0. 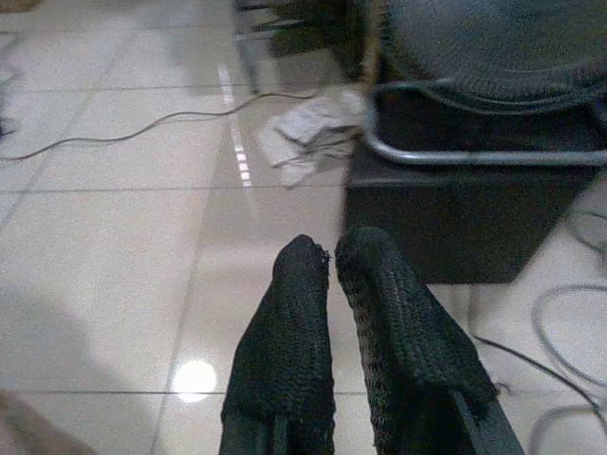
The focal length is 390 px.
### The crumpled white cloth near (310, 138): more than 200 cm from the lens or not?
no

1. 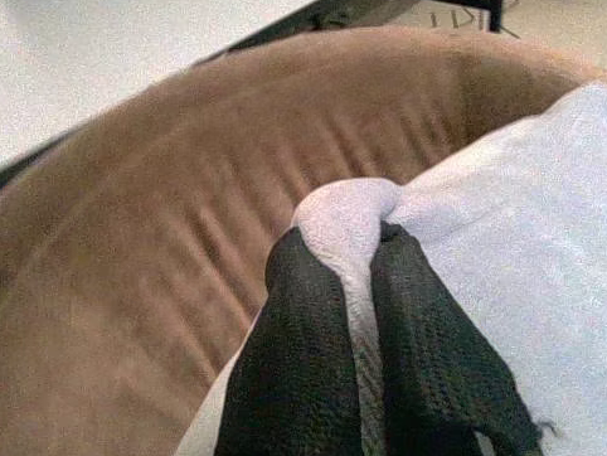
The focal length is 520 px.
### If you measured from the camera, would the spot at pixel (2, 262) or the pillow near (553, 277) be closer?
pillow near (553, 277)

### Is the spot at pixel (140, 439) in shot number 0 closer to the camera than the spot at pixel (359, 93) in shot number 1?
no

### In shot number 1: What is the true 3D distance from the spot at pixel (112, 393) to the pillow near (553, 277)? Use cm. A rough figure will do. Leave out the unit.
40

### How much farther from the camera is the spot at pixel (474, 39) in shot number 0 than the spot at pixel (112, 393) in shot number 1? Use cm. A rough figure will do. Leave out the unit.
10

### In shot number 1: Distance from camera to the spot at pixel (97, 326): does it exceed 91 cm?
no

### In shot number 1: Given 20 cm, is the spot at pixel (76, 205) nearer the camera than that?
no

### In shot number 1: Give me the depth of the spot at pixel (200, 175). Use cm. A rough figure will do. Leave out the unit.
51

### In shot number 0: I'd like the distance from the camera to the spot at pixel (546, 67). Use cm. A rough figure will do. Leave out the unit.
56

